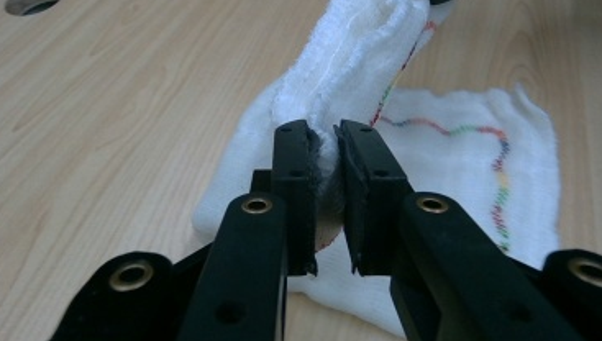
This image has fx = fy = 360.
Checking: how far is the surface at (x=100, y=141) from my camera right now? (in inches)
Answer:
The surface at (x=100, y=141) sits about 8.6 inches away.
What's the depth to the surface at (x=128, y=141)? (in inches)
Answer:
About 8.5 inches from the camera.
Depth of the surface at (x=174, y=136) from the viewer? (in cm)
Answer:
About 21.7 centimetres.
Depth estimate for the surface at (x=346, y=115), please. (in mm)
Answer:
Around 101 millimetres.
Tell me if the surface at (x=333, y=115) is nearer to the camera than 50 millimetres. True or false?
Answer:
false
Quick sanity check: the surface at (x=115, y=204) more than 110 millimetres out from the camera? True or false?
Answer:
true
